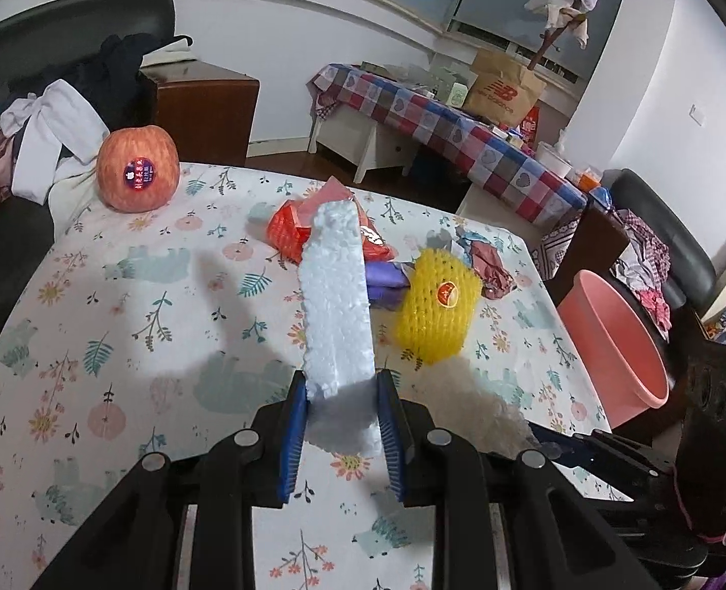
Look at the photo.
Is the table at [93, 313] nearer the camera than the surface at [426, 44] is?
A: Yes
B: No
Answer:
A
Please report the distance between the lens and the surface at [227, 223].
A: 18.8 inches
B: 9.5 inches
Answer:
B
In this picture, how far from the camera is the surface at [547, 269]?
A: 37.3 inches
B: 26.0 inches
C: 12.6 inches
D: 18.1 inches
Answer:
A
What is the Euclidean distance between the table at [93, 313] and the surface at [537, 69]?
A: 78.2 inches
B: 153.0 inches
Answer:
A
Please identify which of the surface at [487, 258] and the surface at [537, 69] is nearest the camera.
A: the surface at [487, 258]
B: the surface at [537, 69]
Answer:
A
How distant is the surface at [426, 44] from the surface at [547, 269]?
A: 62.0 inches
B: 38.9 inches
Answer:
A
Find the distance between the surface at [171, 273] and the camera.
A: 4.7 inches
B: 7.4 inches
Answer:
B
